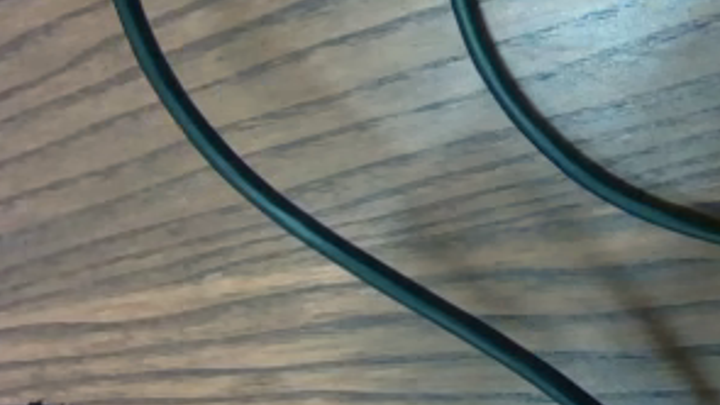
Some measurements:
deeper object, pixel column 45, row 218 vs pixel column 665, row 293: pixel column 45, row 218
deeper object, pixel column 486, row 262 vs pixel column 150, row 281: pixel column 150, row 281
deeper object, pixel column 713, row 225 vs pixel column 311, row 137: pixel column 311, row 137
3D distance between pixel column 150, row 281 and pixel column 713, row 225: 13.1 centimeters
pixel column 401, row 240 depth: 17.0 centimeters
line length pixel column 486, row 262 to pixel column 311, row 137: 4.6 centimeters
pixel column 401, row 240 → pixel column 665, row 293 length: 5.6 centimeters
